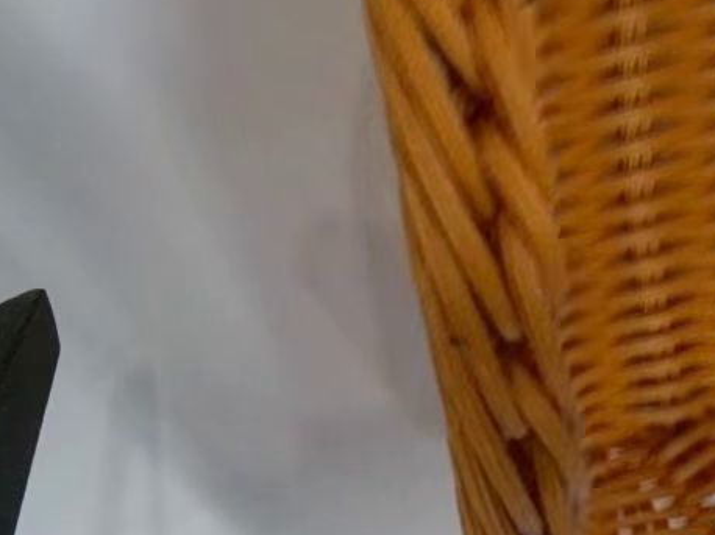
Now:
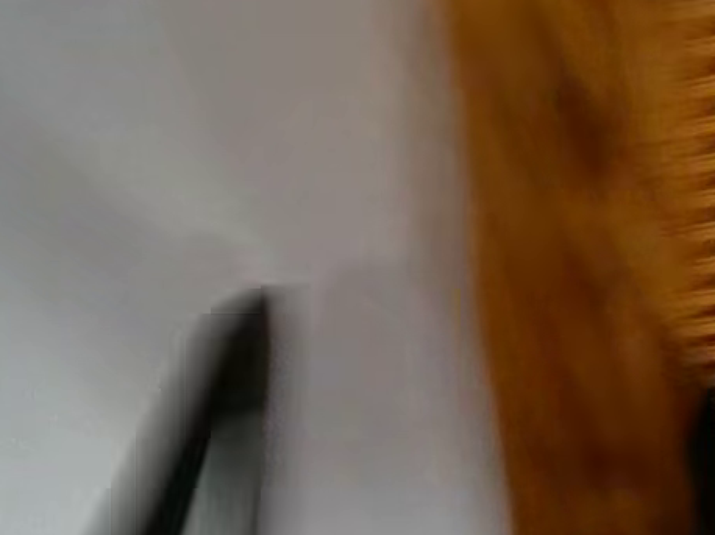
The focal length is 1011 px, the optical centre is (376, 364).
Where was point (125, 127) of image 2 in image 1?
[83, 185]
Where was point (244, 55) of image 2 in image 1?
[180, 124]
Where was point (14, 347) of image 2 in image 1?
out of view
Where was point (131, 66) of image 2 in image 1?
[88, 135]
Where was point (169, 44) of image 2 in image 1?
[118, 116]
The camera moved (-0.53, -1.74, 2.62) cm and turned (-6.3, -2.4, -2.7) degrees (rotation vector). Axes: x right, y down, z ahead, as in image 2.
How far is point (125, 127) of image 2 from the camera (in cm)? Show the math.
Match in image 1: (83, 185)
Lens distortion: small
With the camera's turn undone = (83, 185) rotated by (6.3, 2.4, 2.7) degrees = (133, 57)
Disparity in y = 57 - 127 = -70 px
Pixels from centre = 57 - 364 = -307 px
Depth = (focal length × move down - pixels from centre × move ahead) / disparity = (1011 × (-1.74) - (-307) × 2.62) / (-70) = (-1759.14 - (-804.34)) / (-70) = -954.8 / (-70) = 13.6 cm
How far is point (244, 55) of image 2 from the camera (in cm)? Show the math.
Match in image 1: (180, 124)
Lens distortion: small
With the camera's turn undone = (180, 124) rotated by (6.3, 2.4, 2.7) degrees = (232, -3)
Disparity in y = -3 - 55 = -58 px
Pixels from centre = -3 - 364 = -367 px
Depth = (focal length × move down - pixels from centre × move ahead) / disparity = (1011 × (-1.74) - (-367) × 2.62) / (-58) = (-1759.14 - (-961.54)) / (-58) = -797.6 / (-58) = 13.8 cm
